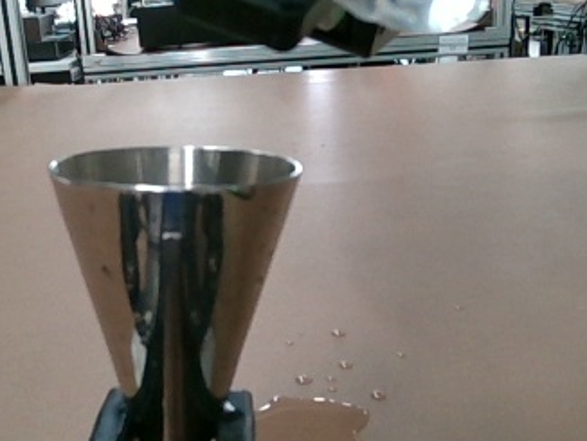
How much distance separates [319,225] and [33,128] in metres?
0.570

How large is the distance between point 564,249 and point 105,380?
0.997 ft

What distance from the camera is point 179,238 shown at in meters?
0.110

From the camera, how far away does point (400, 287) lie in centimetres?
42.3

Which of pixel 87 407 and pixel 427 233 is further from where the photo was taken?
pixel 427 233

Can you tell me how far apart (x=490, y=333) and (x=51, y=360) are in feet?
0.733

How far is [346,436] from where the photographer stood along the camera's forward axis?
29.0cm

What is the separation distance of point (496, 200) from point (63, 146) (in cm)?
51.2

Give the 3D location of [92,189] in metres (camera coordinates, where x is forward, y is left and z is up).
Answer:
(0.110, 0.033, 0.005)

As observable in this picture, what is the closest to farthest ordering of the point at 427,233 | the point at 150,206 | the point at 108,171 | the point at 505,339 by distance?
the point at 150,206 → the point at 108,171 → the point at 505,339 → the point at 427,233

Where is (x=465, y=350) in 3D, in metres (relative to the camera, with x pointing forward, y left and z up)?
(0.352, -0.082, -0.063)

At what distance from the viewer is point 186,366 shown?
12.2cm

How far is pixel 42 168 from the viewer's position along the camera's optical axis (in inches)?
28.77

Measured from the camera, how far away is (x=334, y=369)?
337 mm

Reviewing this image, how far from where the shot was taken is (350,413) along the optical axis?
0.999ft

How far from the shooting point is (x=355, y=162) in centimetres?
69.3

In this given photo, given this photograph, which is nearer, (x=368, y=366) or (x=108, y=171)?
(x=108, y=171)

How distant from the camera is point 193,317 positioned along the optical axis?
4.60 inches

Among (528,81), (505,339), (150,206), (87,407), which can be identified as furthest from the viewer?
(528,81)

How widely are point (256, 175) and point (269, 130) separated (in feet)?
2.388

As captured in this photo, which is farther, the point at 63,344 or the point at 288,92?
the point at 288,92

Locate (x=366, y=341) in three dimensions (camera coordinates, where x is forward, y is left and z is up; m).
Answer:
(0.363, -0.036, -0.061)

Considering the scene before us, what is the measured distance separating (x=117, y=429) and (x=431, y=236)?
0.382 meters
